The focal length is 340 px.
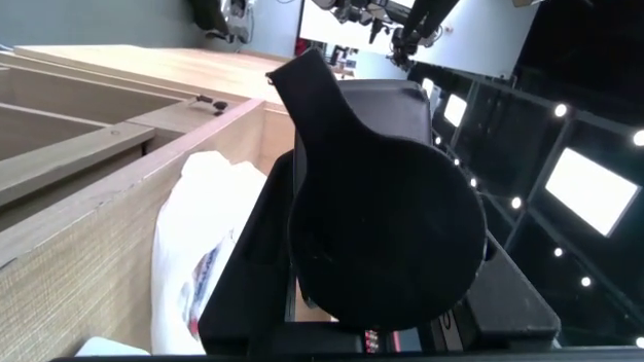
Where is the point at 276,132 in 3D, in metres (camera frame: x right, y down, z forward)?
(-0.112, -0.121, 0.829)

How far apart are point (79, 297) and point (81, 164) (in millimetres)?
168

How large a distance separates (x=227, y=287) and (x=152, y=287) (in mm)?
320

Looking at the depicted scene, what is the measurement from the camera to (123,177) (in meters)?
0.298

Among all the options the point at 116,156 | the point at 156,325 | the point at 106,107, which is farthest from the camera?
the point at 106,107

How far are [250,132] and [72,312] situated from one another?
499 millimetres

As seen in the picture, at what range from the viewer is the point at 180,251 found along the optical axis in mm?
342

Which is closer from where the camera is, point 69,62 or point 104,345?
point 104,345

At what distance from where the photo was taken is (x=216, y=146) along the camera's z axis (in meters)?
0.495

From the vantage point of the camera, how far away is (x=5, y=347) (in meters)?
0.191

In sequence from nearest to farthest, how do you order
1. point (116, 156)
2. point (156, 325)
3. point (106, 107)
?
point (156, 325) → point (116, 156) → point (106, 107)

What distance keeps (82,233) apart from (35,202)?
0.129 m

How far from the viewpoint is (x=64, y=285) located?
22.8cm

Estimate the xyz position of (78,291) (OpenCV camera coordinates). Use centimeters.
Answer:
(-17.8, 8.1, 24.4)

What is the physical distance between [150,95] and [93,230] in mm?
606

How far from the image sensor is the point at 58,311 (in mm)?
227

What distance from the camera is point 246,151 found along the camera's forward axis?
0.688 metres

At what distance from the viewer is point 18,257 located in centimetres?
18.7

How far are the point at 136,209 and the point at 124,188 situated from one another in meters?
0.028

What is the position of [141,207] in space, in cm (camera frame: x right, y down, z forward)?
(-16.8, 2.5, 31.1)

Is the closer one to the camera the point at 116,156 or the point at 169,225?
the point at 169,225

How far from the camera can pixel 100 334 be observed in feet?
0.932

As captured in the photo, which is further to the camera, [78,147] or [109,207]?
[78,147]
